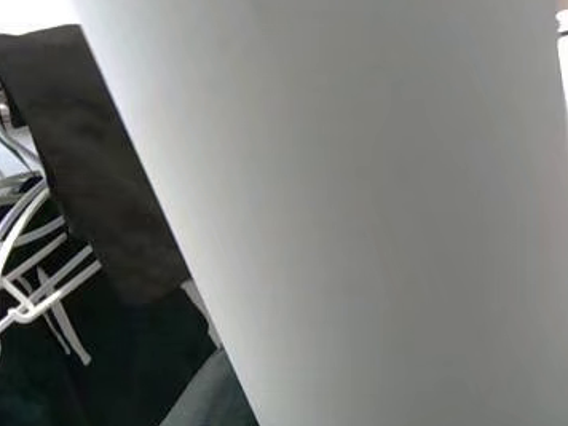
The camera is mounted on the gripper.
Does the surface at 469,51 appear closer to the camera than the surface at 16,225 in this picture? (Y/N)
=> Y
What depth would a depth sensor at the camera report for the surface at 18,238 (mm)? A rough figure will do. Say it as you would aloud.
=> Five hundred seventy millimetres
Which is nearer in depth, the surface at 203,7 or the surface at 43,222?
=> The surface at 203,7
Can you tell how far the surface at 26,228 is from the camera (mm)? A rough figure will do. Say it as you would aloud.
=> Five hundred ninety-seven millimetres
How far does the camera sit from the surface at 423,39 (mm)? A rough figure will do. Say it as you would aloud.
=> Fifty-four millimetres
Work out how far the surface at 18,238 is from the surface at 469,51. Report lengths in mm. A rough figure will do. Say it as you would aloud.
=> Five hundred sixty-six millimetres
